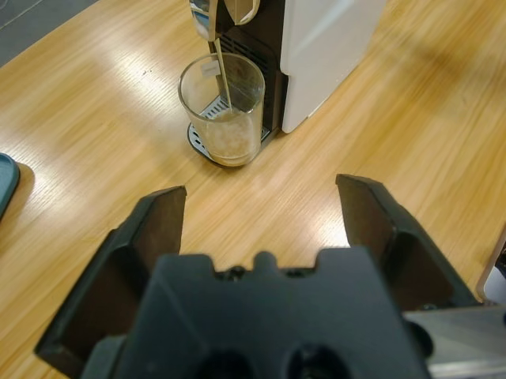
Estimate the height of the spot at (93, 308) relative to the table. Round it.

around 19 cm

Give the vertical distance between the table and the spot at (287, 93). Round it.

around 7 cm

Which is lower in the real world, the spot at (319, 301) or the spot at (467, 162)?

the spot at (467, 162)

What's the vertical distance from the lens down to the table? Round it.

around 26 cm

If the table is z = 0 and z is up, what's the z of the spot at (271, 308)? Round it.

around 21 cm

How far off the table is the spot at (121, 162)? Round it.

around 0 cm

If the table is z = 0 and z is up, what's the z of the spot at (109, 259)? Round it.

around 19 cm

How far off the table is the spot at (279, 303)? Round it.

around 21 cm

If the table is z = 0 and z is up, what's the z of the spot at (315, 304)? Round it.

around 21 cm

